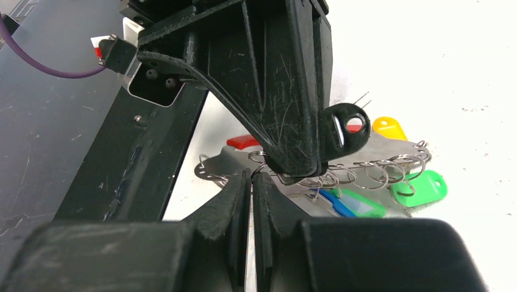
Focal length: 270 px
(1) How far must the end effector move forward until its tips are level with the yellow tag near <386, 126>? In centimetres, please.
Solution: Approximately 7.6 centimetres.
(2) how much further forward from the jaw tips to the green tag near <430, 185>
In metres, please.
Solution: Looks like 0.021 metres.
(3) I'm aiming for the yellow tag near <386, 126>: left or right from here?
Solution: Right, judging by the image.
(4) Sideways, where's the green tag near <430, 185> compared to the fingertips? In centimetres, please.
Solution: For the green tag near <430, 185>: 13.4 centimetres to the right.
